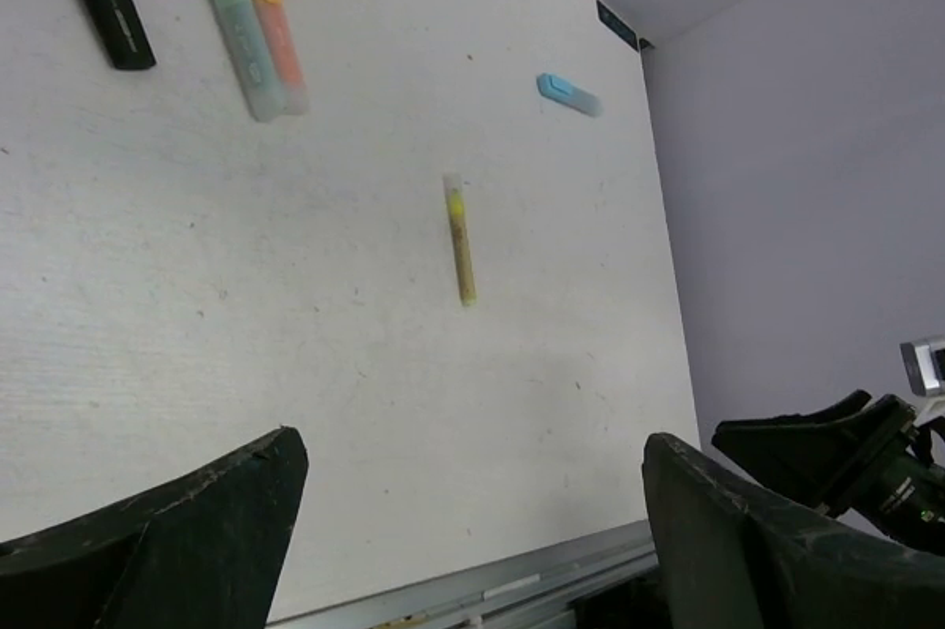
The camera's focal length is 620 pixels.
The pale blue pen seen at (264, 92), left or right of the fingertips, and how much, in mm? left by 154
What is the projected distance from the fingertips to the pale blue pen seen at (264, 92) along the approach direction, in mm? Leave out the unit. 334
